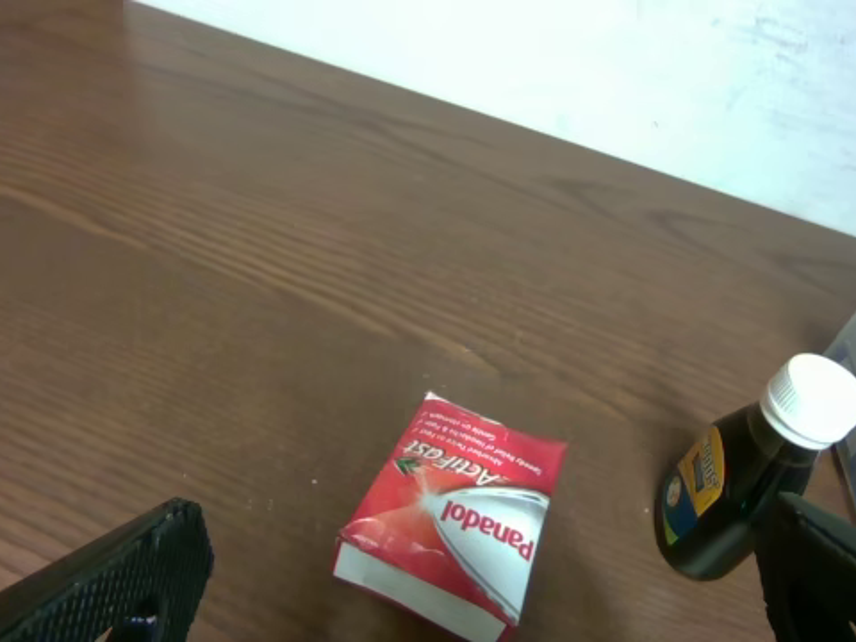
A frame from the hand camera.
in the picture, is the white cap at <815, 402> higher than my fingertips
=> Yes.
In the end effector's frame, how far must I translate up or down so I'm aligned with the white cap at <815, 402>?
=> Down: 42 millimeters.
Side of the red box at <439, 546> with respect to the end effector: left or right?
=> Left.
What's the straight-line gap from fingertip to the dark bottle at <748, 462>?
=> 169 millimeters.
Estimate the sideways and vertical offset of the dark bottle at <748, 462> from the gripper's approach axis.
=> Right: 108 millimeters, down: 75 millimeters.
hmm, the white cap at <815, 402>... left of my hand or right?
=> Right.
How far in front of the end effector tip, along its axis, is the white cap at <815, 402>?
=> 99 millimeters.
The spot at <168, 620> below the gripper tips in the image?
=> Yes.
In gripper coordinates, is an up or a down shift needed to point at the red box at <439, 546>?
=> Down.
